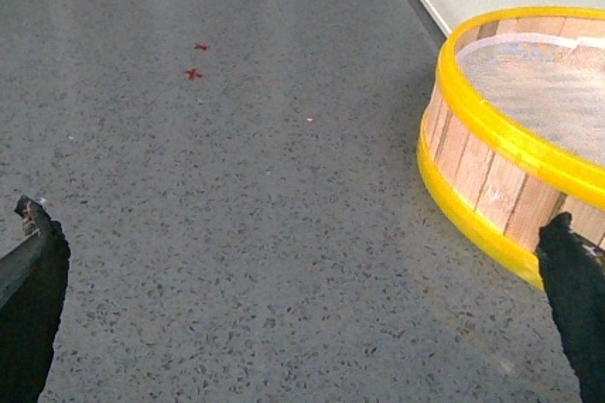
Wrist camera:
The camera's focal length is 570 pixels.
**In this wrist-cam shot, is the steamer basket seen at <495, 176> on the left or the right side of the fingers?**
That's right.

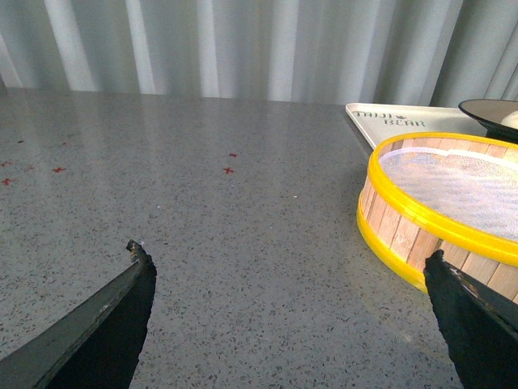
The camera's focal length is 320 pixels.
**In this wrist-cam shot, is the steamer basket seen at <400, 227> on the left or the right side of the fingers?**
That's right.

